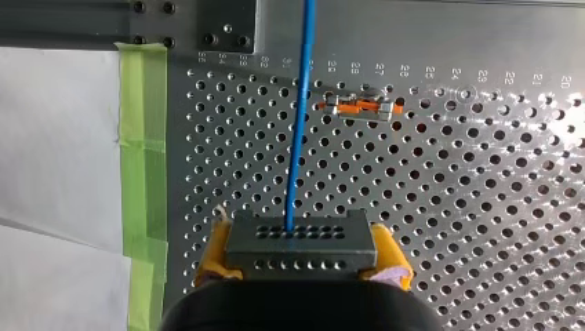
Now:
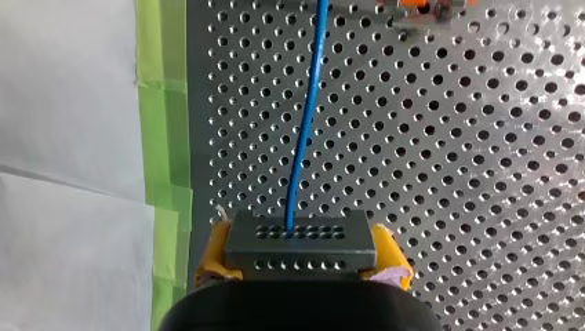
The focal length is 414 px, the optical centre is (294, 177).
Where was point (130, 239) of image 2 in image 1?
[105, 289]
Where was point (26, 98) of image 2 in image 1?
[12, 152]
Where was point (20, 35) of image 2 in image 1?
[8, 93]
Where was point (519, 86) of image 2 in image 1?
[467, 156]
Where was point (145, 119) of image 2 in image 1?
[125, 175]
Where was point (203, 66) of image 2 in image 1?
[181, 129]
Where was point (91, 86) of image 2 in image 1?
[75, 143]
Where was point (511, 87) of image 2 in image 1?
[459, 158]
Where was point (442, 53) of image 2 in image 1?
[397, 125]
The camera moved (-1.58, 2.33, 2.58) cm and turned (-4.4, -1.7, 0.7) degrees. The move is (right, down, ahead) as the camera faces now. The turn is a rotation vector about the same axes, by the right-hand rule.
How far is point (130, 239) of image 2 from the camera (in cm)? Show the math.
In image 1: (105, 289)
Lens distortion: small
With the camera's turn undone = (105, 289) rotated by (4.4, 1.7, -0.7) degrees = (124, 256)
Parallax in y = 256 - 239 = 17 px
Pixels from centre = 256 - 177 = 79 px
Depth = (focal length · move down - pixels from centre · move ahead) / parallax = (414 · 2.33 - 79 · 2.58) / 17 = (964.62 - 203.82) / 17 = 760.8 / 17 = 44.8 cm
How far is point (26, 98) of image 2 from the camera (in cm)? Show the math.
In image 1: (12, 152)
Lens distortion: small
With the camera's turn undone = (12, 152) rotated by (4.4, 1.7, -0.7) degrees = (27, 124)
Parallax in y = 124 - 98 = 26 px
Pixels from centre = 124 - 177 = -53 px
Depth = (focal length · move down - pixels from centre · move ahead) / parallax = (414 · 2.33 - (-53) · 2.58) / 26 = (964.62 - (-136.74)) / 26 = 1101.36 / 26 = 42.4 cm
